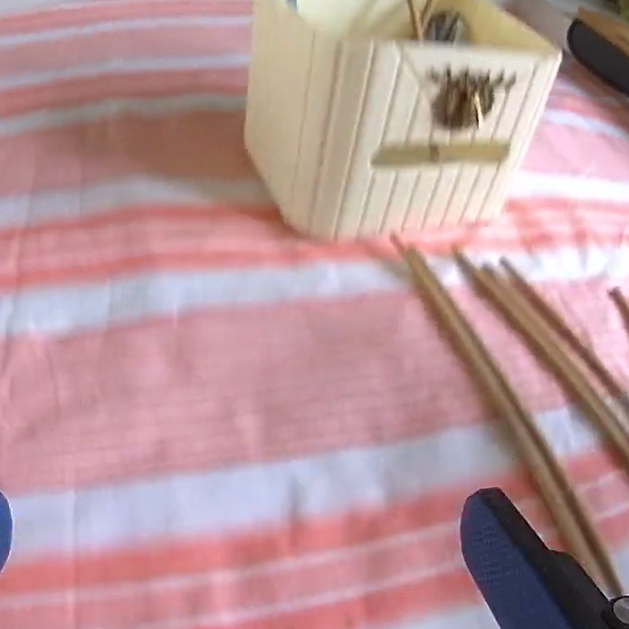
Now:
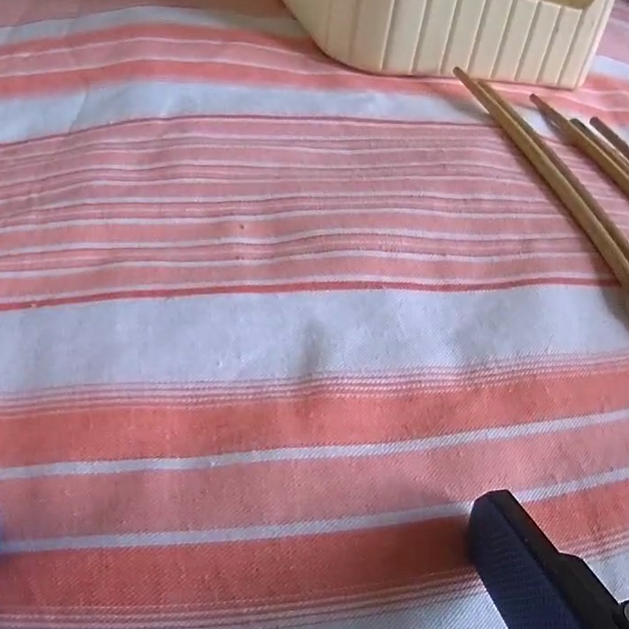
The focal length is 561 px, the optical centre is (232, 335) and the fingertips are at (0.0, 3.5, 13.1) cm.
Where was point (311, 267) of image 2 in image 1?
[290, 437]
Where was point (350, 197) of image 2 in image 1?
[313, 380]
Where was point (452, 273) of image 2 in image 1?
[381, 431]
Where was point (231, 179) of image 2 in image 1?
[232, 372]
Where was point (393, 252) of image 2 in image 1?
[342, 419]
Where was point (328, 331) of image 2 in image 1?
[303, 482]
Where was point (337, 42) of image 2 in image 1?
[298, 219]
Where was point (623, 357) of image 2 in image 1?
[497, 473]
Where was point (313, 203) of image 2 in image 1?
[288, 388]
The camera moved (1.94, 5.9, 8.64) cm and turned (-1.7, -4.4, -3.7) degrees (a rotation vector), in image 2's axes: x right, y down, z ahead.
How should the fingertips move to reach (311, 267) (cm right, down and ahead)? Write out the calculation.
In image 1: (290, 437)
Lens distortion: small
Without the rotation = (290, 437) rotated by (1.7, 4.4, 3.7) degrees = (327, 426)
Parallax in y = 426 - 267 = 159 px
Pixels from centre = 426 - 335 = 91 px
Depth = (focal length * move down - pixels from centre * move ahead) / parallax = (561 * 5.9 - 91 * 8.64) / 159 = (3309.9 - 786.24) / 159 = 2523.66 / 159 = 15.9 cm
Right of the camera = (x - centre x) * depth / focal length = (311 - 232) * 15.9 / 561 = 2.2 cm
Down from the camera = (y - centre y) * depth / focal length = (267 - 335) * 15.9 / 561 = -1.9 cm
Offset = (right, down, depth) - fingertips = (2.2, -1.9, 15.9) - (0.0, 3.5, 13.1) = (2.2, -5.4, 2.8) cm
If I closed now, would that point be between the fingertips? no
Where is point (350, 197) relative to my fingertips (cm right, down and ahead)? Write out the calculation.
In image 1: (313, 380)
Lens distortion: small
Without the rotation = (313, 380) rotated by (1.7, 4.4, 3.7) degrees = (355, 370)
Parallax in y = 370 - 197 = 173 px
Pixels from centre = 370 - 335 = 35 px
Depth = (focal length * move down - pixels from centre * move ahead) / parallax = (561 * 5.9 - 35 * 8.64) / 173 = (3309.9 - 302.4) / 173 = 3007.5 / 173 = 17.4 cm
Right of the camera ≈ 3.8 cm
Down from the camera ≈ -4.4 cm
Offset = (right, down, depth) - fingertips = (3.8, -4.4, 17.4) - (0.0, 3.5, 13.1) = (3.8, -7.9, 4.3) cm
If I closed now, would that point be between the fingertips? no
